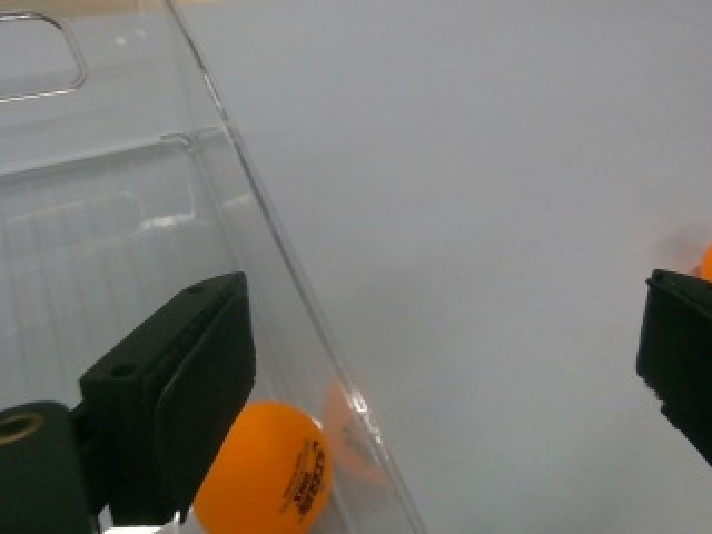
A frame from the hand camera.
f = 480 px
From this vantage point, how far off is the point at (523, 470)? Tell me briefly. The estimated depth of the point at (523, 470) from the camera is 175 millimeters.
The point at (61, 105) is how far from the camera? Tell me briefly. From the lens, the point at (61, 105) is about 247 millimeters away.
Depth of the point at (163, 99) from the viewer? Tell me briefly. The z-distance from the camera to the point at (163, 99) is 257 millimeters.
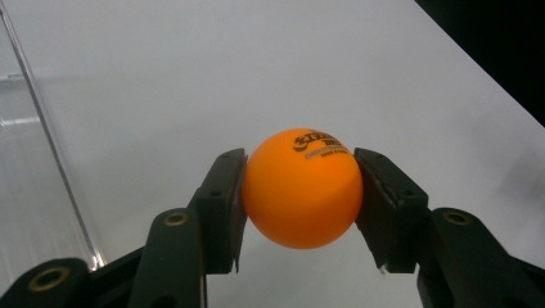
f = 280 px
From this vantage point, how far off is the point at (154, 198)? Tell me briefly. The estimated depth of the point at (154, 198) from the camera is 188 millimeters.
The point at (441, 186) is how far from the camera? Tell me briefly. From the lens, the point at (441, 186) is about 291 millimeters away.
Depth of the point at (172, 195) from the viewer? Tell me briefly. The z-distance from the camera to the point at (172, 195) is 193 millimeters.
